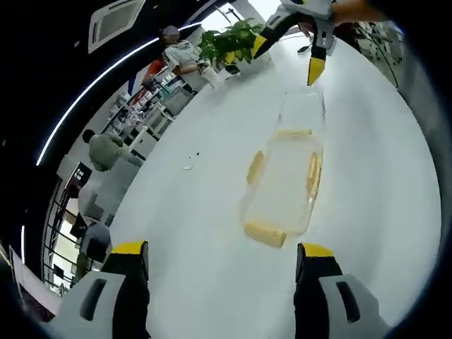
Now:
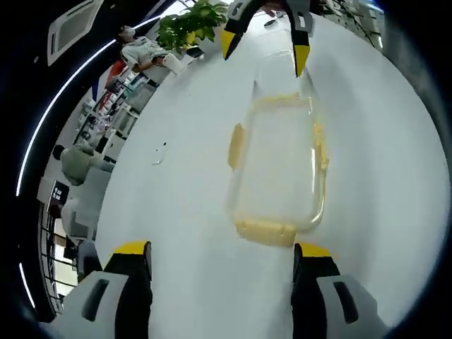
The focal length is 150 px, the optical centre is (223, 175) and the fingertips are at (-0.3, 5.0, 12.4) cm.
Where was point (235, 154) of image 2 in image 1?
[253, 172]
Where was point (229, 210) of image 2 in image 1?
[241, 216]
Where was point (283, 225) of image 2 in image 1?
[276, 229]
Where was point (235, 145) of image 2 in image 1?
[255, 165]
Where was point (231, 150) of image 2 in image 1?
[251, 168]
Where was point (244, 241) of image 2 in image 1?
[249, 241]
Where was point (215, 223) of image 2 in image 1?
[229, 224]
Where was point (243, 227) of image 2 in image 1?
[249, 229]
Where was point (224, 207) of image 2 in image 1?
[238, 213]
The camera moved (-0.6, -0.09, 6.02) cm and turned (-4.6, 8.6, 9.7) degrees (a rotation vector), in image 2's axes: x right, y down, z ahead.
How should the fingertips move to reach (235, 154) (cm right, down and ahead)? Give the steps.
Same point in image 1: (253, 172)
Lens distortion: small
With the camera's turn undone = (253, 172) rotated by (4.6, -8.6, -9.7) degrees = (228, 157)
Parallax in x = 228 - 235 = -7 px, too small to triangulate
Depth by eye ≈ 17.6 cm
Right of the camera = (x - centre x) · depth / focal length = (235 - 223) · 17.6 / 150 = 1.4 cm
Down from the camera = (y - centre y) · depth / focal length = (154 - 175) · 17.6 / 150 = -2.5 cm
Offset = (right, down, depth) - fingertips = (1.4, -2.5, 17.6) - (-0.3, 5.0, 12.4) = (1.7, -7.5, 5.2) cm
Would the fingertips close on that exact spot? no
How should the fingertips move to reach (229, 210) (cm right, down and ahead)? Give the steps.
Same point in image 1: (241, 216)
Lens distortion: too large to triangulate
Depth by eye ≈ 17.9 cm
Right of the camera = (x - centre x) · depth / focal length = (229 - 223) · 17.9 / 150 = 0.7 cm
Down from the camera = (y - centre y) · depth / focal length = (210 - 175) · 17.9 / 150 = 4.2 cm
Offset = (right, down, depth) - fingertips = (0.7, 4.2, 17.9) - (-0.3, 5.0, 12.4) = (1.0, -0.8, 5.5) cm
Would the fingertips close on that exact spot? no
